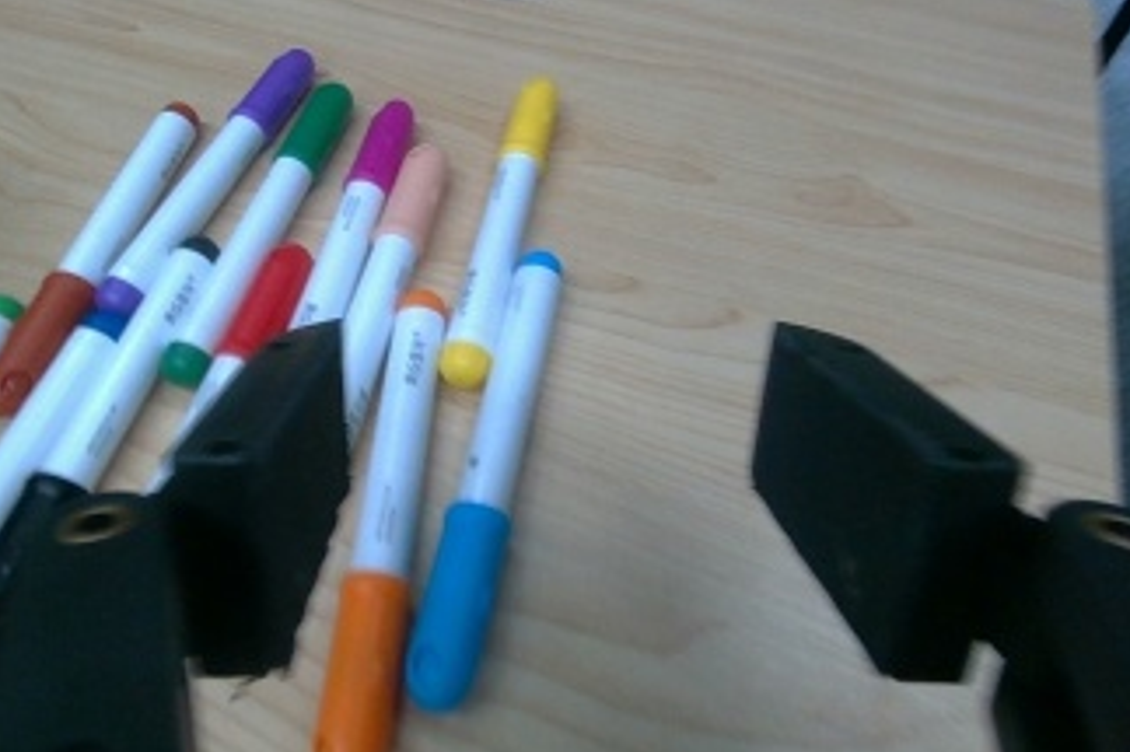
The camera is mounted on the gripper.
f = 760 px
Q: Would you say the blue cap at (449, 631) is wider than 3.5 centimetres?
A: no
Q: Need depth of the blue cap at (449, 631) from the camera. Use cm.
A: 17.3 centimetres
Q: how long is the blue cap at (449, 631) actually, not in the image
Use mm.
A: 47 millimetres
